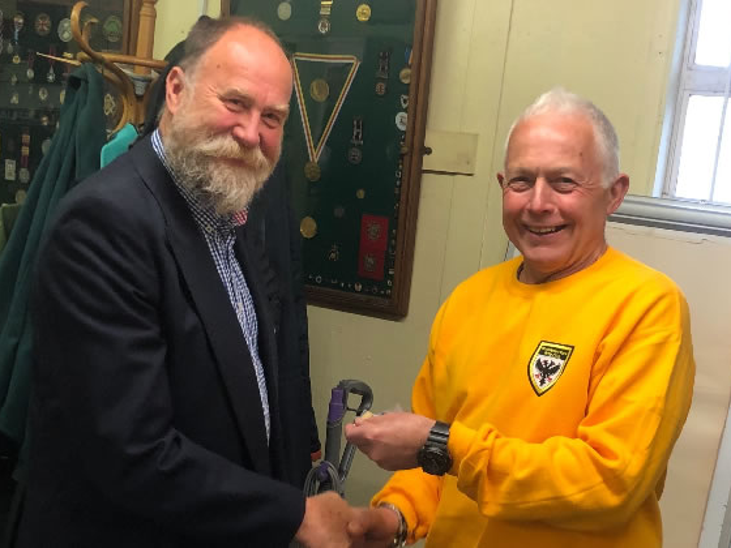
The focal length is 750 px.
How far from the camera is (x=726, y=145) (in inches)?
79.8

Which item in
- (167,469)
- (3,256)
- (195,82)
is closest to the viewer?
(167,469)

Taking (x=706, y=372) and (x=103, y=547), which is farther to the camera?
(x=706, y=372)

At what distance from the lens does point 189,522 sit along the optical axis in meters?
1.17

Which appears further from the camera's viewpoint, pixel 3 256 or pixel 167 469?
pixel 3 256

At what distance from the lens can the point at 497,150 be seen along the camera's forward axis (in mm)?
2122

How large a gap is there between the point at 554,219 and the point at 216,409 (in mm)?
641

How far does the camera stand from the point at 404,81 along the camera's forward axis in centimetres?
217

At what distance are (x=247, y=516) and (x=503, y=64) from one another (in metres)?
1.43

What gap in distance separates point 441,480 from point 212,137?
2.57ft

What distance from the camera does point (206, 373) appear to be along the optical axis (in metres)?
1.23

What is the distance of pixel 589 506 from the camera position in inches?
43.2

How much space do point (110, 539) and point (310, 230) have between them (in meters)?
1.29

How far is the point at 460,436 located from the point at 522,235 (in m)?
0.36

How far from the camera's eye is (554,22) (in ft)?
6.66

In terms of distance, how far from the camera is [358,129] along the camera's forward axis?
2.25 metres

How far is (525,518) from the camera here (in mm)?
1133

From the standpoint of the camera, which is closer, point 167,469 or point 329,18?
point 167,469

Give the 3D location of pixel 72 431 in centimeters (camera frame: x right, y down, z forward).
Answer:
(-45, 24, 116)

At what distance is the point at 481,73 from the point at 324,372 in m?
1.04

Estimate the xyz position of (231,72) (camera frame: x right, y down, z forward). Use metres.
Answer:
(-0.24, -0.36, 1.35)

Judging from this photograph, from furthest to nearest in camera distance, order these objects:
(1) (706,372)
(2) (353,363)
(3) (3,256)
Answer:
(2) (353,363)
(3) (3,256)
(1) (706,372)

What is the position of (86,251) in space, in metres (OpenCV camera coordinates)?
(-0.42, -0.03, 1.15)
